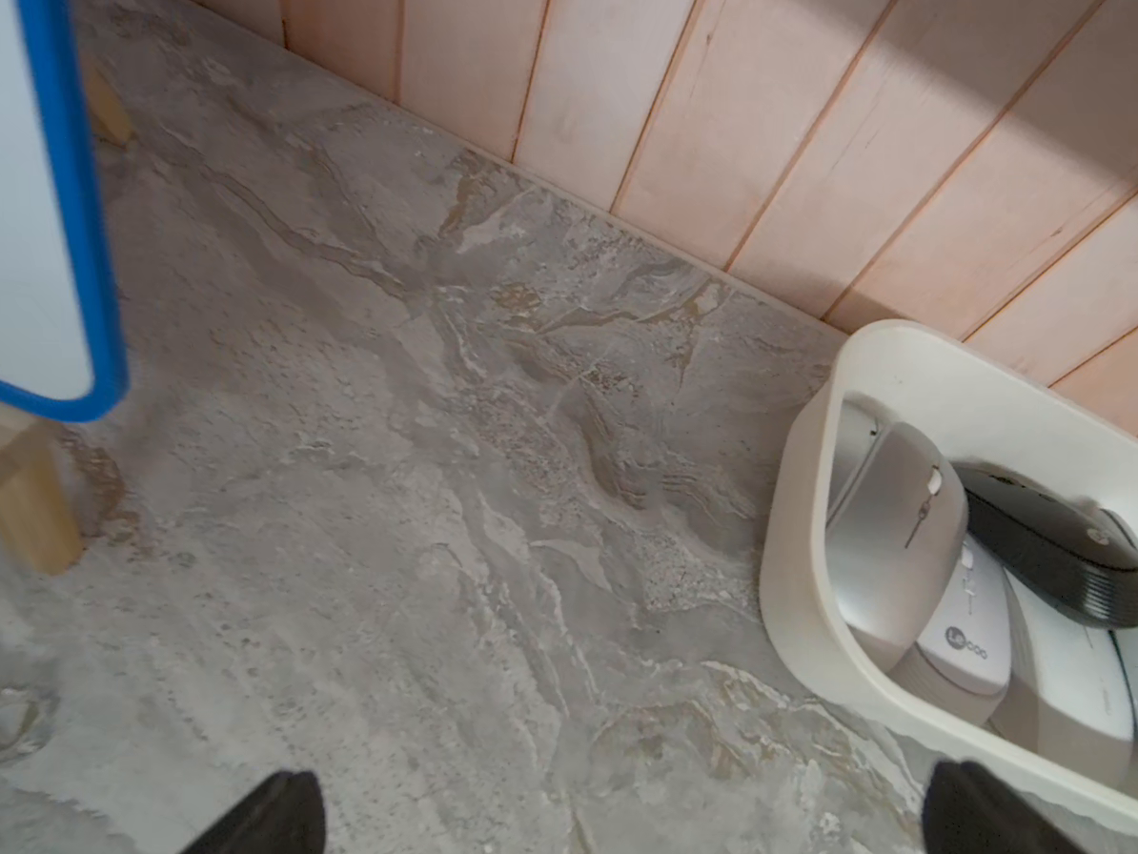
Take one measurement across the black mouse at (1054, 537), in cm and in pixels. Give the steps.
True span: about 4.4 cm
Edges: (1022, 581), (1078, 507)
Span in pixels = sqrt((1078 - 1022)^2 + (581 - 507)^2) = 93 px
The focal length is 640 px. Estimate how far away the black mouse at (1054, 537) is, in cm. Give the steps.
Depth = focal length * true span / span in pixels = 640 * 4.4 / 93 = 30.3 cm
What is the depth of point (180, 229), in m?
0.28
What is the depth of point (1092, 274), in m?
0.32
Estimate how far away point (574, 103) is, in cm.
32.1
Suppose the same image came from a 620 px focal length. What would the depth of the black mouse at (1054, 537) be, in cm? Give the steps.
Depth = focal length * true span / span in pixels = 620 * 4.4 / 93 = 29.3 cm
